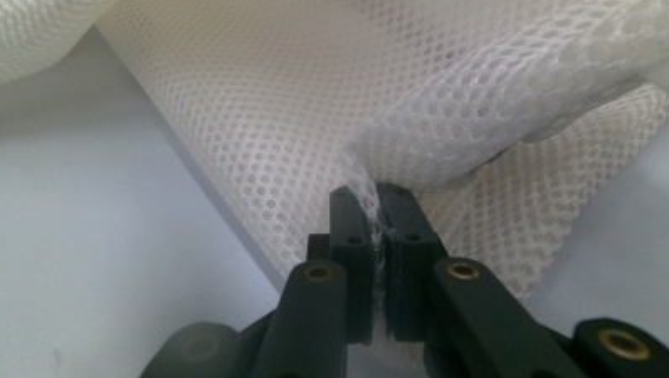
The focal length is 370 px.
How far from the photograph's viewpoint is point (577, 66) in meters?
0.080

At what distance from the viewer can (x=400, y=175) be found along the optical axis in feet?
0.369

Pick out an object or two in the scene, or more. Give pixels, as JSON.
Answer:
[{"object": "mesh", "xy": [316, 99]}]

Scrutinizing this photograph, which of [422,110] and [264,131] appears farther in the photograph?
[264,131]

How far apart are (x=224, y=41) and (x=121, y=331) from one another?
144 millimetres

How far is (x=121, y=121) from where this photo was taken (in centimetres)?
18.9

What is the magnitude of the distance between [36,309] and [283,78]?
140mm

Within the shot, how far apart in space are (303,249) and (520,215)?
74 millimetres

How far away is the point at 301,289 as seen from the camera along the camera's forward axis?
2.59 inches

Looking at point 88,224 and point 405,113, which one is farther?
point 88,224

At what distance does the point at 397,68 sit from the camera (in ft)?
0.648

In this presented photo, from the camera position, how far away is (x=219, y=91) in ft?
0.547

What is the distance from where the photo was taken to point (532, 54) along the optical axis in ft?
0.275

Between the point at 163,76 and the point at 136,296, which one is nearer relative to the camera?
the point at 136,296

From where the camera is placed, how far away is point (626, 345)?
0.054 metres

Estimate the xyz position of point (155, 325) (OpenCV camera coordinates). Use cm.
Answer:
(-6.4, 4.9, 12.9)

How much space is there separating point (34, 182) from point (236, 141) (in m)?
0.108

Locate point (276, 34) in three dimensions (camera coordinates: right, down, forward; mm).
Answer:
(-33, -87, 206)
